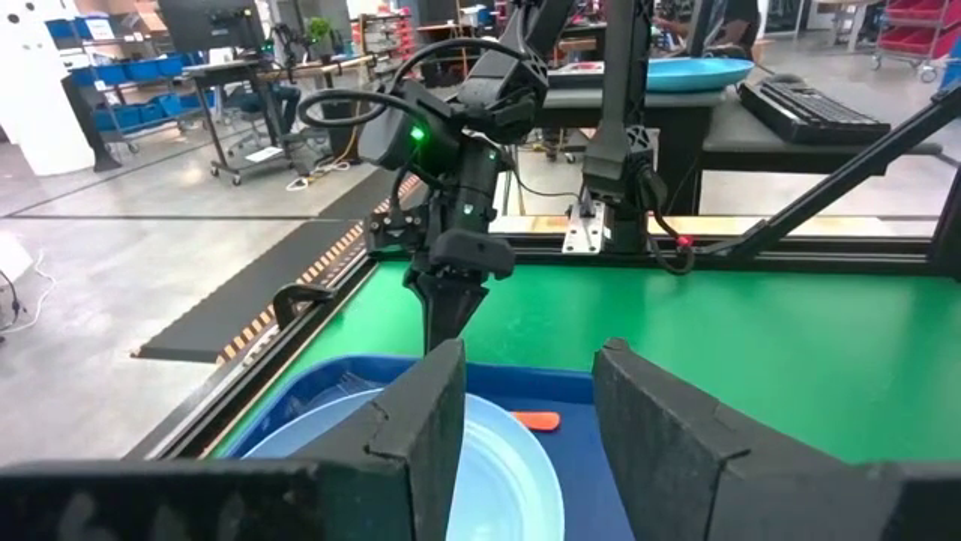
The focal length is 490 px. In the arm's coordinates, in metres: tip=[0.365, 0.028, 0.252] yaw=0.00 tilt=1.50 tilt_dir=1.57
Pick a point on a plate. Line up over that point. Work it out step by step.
Plate: at (496, 466)
Going straight down, the gripper lands: below the picture
Offset right in the picture ≈ -0.017 m
Offset up in the picture ≈ 0.186 m
Picture right, in the arm's axes = (cos(yaw), sin(yaw)) = (cos(0.00), sin(0.00)) = (1.000, 0.000)
Picture up, in the arm's axes = (-sin(yaw), cos(yaw)) = (0.000, 1.000)
Move = offset right * picture right + offset up * picture up = -0.017 * (1.000, 0.000) + 0.186 * (0.000, 1.000) = (-0.017, 0.186) m
Goal = tip + move = (0.365, 0.028) + (-0.017, 0.186) = (0.348, 0.214) m
Distance to move = sqrt((-0.017)^2 + 0.186^2) = 0.187 m
Lined up already (within 0.02 m)? 0.187 >= 0.02, so no
